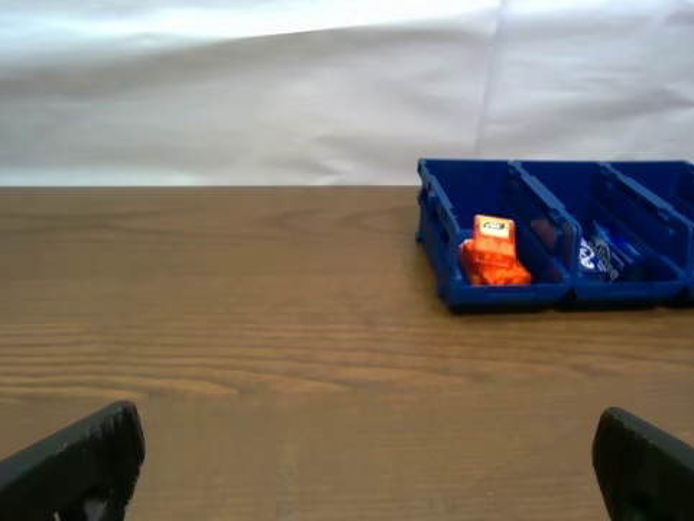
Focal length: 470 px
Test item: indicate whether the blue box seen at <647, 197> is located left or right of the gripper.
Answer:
Right!
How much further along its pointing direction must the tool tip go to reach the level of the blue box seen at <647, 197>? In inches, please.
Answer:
Estimated 13.5 inches.
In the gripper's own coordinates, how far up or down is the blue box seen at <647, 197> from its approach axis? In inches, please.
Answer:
The gripper should go 2.4 inches down.
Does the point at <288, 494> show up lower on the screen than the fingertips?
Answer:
Yes.
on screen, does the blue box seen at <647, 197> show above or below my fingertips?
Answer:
In the picture, the blue box seen at <647, 197> is above the fingertips.
